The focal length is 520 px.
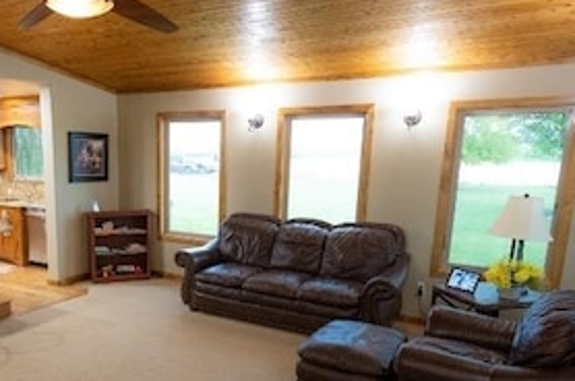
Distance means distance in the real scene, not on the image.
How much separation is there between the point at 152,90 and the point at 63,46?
1.63m

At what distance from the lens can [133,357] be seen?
4021 millimetres

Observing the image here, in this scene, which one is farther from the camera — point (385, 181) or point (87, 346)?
point (385, 181)

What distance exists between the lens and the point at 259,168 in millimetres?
6326

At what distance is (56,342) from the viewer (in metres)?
4.18

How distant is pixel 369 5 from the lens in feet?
13.8

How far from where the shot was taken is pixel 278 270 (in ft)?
18.1

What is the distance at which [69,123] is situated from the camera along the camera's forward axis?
618cm

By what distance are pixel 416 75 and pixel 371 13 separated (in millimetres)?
1385

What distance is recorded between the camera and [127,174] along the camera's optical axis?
23.1 feet

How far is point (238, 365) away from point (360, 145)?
2.80 meters

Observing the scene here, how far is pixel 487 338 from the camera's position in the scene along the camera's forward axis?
348 centimetres

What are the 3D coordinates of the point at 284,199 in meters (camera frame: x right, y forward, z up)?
(-0.10, 6.20, -0.14)

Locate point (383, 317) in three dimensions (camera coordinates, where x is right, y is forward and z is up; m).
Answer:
(0.80, 4.83, -1.16)

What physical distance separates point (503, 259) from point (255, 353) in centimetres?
240

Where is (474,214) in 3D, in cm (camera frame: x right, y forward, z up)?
(166, 547, -28)

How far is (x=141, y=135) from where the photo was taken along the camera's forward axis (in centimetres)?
691

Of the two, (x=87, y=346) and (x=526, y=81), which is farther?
(x=526, y=81)

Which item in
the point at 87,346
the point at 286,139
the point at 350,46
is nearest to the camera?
the point at 87,346

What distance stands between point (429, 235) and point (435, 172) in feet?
1.97

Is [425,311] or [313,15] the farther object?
[425,311]

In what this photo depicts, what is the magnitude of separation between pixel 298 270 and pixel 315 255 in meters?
0.23

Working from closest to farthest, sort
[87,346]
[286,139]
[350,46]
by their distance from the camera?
[87,346]
[350,46]
[286,139]
